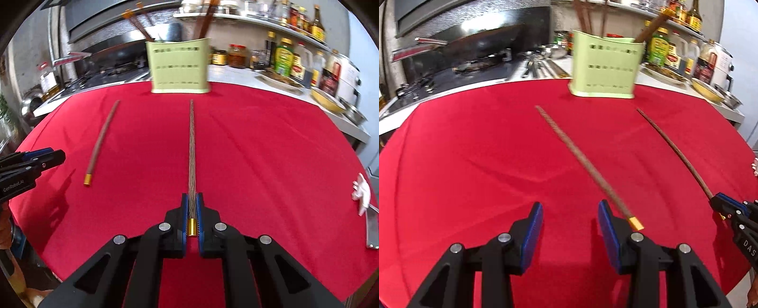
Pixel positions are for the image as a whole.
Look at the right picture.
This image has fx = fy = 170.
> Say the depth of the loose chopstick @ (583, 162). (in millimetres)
Approx. 195 mm
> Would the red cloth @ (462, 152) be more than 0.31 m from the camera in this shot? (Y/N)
N
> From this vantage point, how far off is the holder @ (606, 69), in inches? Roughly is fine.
Approx. 11 in
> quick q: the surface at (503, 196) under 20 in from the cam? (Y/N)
Y
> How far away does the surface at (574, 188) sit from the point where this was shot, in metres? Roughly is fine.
Approx. 0.17 m
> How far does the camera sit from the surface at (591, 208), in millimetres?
Approx. 154 mm
